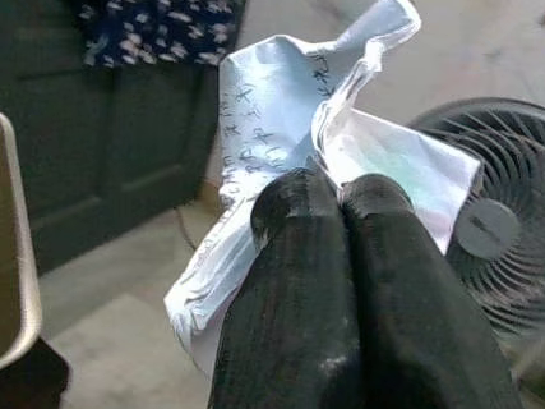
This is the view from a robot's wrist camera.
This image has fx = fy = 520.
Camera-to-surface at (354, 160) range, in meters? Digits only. 0.13
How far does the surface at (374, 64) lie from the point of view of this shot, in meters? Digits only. 0.11
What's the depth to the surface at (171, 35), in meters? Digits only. 1.10
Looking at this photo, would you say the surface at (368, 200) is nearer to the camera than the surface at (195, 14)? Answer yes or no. Yes
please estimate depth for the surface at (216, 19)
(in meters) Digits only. 1.12
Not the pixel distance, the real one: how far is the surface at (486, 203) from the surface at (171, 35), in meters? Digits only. 0.82
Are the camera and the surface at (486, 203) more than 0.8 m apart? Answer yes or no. No
